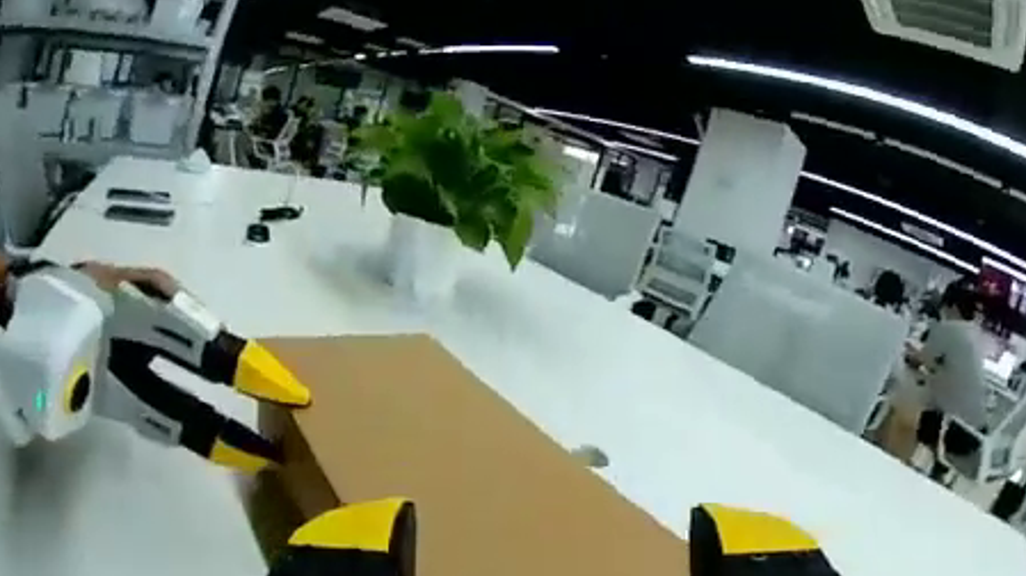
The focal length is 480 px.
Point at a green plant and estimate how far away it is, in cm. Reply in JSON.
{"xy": [455, 170], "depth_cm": 69.9}
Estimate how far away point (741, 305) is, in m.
1.03
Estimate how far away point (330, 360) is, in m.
0.31
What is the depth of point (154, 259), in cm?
54.4
